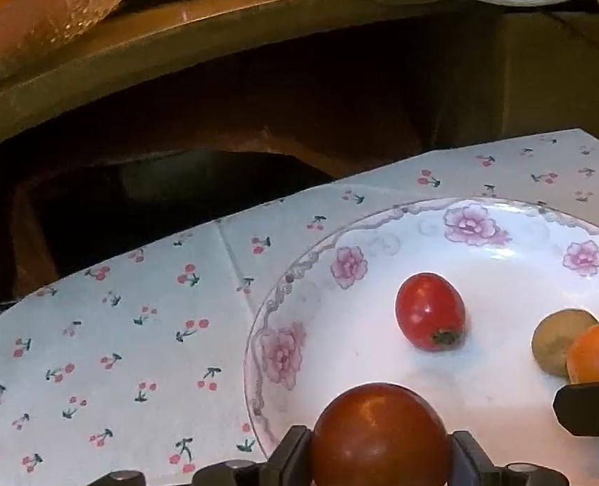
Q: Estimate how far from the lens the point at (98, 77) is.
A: roughly 255 millimeters
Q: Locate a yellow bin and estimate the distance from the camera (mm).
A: can't see any yellow bin
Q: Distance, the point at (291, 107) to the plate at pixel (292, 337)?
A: roughly 216 millimeters
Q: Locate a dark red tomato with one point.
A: (380, 450)
